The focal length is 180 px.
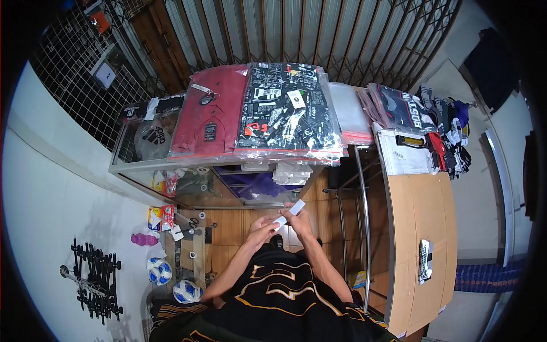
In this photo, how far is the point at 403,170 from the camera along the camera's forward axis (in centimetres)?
60.4

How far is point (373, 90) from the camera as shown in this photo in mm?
700

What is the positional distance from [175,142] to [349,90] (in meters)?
0.963

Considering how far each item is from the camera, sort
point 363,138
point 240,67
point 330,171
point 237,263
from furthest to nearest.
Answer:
point 330,171, point 363,138, point 240,67, point 237,263

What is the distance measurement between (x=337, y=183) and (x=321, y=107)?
3.868 ft

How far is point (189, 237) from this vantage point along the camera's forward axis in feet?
4.138

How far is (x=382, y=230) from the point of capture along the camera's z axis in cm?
133.9

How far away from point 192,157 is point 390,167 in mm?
748

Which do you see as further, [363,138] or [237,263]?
[363,138]

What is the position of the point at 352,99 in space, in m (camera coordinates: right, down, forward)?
(0.470, -0.435, 0.854)

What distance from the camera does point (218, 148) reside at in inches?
19.05

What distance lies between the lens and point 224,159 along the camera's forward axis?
491 mm

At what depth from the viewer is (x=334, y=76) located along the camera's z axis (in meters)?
1.616

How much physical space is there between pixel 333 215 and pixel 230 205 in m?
0.941

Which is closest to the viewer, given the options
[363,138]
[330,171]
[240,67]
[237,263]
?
[237,263]

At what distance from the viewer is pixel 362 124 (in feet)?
2.537

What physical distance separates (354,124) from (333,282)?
2.340 ft

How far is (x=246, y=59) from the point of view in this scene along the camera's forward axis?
1.476 m

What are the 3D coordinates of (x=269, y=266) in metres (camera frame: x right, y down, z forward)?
(-0.001, 0.269, 0.469)

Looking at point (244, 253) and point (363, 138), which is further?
point (363, 138)

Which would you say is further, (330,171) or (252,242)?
(330,171)

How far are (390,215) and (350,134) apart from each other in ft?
1.328

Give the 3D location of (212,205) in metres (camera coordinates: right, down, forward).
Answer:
(-0.524, 0.270, 1.513)
